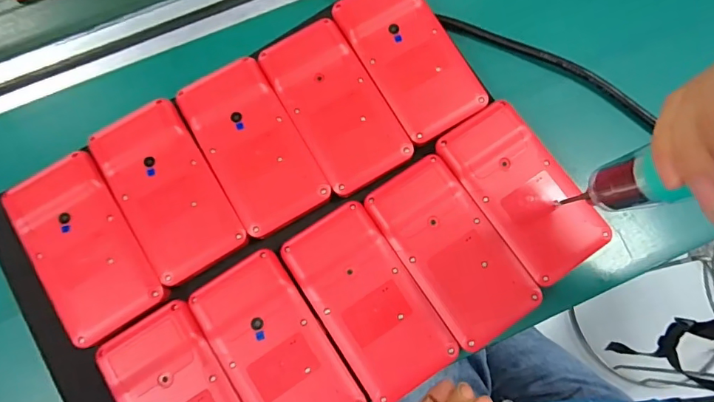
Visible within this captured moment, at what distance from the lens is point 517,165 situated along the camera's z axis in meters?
0.297

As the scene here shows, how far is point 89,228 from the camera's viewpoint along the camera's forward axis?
30.9 cm

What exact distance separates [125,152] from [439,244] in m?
0.220

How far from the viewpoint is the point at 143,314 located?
11.46 inches

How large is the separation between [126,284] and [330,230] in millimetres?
132

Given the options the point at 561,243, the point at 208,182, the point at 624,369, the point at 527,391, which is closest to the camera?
the point at 561,243

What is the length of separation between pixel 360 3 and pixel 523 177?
0.168m

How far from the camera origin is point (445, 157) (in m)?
0.302

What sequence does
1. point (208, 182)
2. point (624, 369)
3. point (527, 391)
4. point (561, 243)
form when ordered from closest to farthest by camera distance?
1. point (561, 243)
2. point (208, 182)
3. point (527, 391)
4. point (624, 369)

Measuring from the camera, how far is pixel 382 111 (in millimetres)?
314

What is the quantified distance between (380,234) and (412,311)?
5.3 cm

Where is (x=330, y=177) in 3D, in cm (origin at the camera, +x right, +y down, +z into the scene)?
(-1.7, -1.6, 30.9)

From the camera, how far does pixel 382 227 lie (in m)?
0.294

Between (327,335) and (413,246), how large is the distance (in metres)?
0.077

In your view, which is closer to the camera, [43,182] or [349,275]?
[349,275]

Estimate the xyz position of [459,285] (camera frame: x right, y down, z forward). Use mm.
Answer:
(65, 54, 282)

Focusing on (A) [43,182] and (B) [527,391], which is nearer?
(A) [43,182]

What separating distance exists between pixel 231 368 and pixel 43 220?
0.523 ft

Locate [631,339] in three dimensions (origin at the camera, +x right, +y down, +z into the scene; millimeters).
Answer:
(606, 305, 948)

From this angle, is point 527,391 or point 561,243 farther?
point 527,391

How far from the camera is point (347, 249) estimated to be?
0.958 feet

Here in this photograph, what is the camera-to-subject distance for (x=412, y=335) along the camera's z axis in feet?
0.904

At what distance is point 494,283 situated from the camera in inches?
11.06
